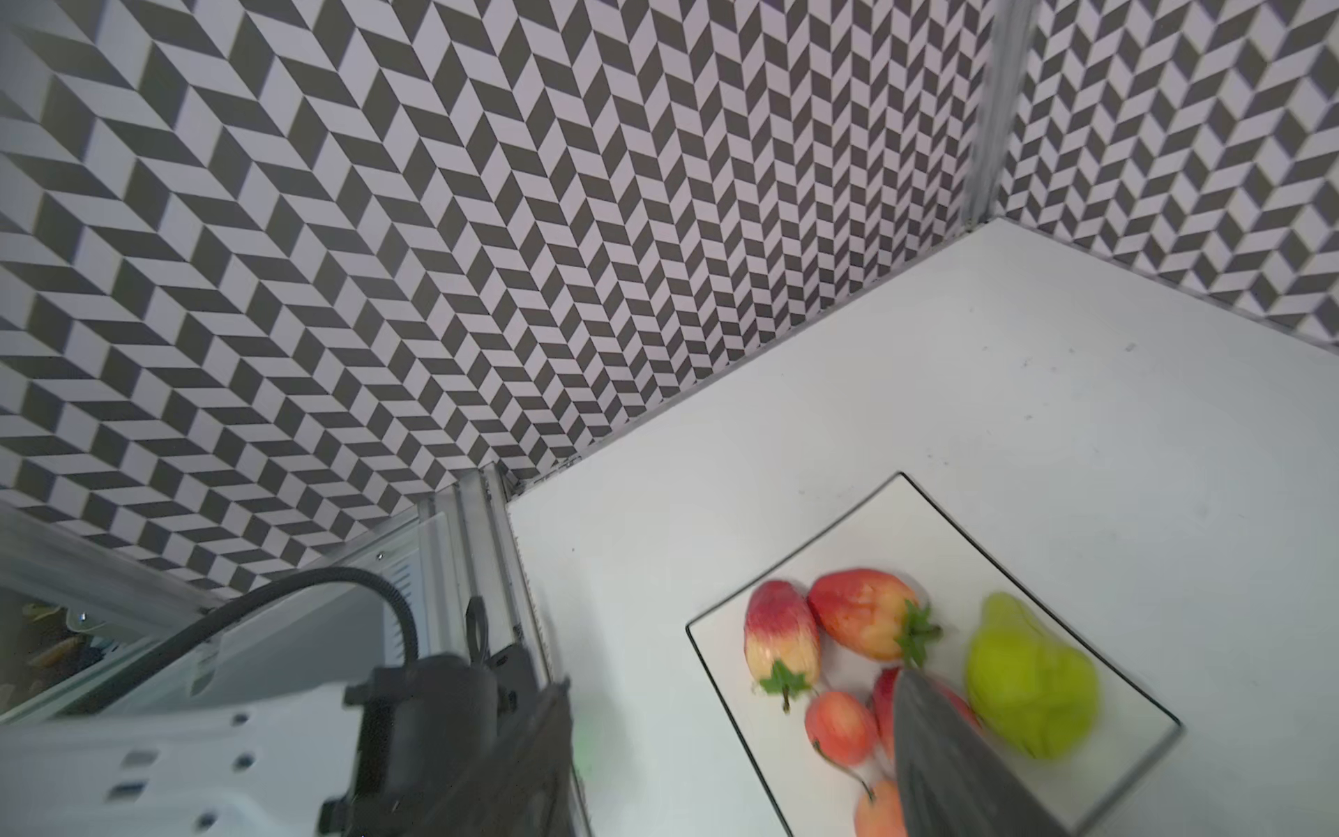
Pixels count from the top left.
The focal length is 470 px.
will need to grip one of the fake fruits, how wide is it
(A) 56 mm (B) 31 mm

(A)

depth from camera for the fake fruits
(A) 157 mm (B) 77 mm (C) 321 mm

(C)

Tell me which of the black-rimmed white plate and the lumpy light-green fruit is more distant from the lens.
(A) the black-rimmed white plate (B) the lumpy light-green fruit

(A)

